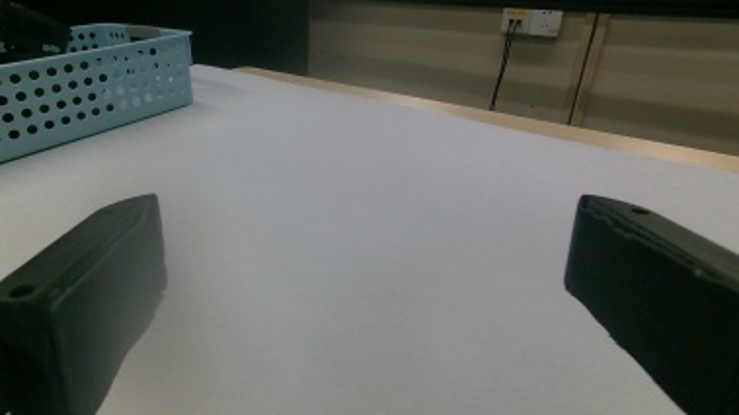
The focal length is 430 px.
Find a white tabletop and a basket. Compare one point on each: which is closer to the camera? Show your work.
White tabletop: at (363, 221), depth ~ 28.5 cm
Basket: at (34, 96), depth ~ 37.7 cm
Depths: 28.5 < 37.7
Answer: white tabletop
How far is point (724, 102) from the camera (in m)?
1.149
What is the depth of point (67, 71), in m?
0.395
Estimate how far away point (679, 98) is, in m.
1.201
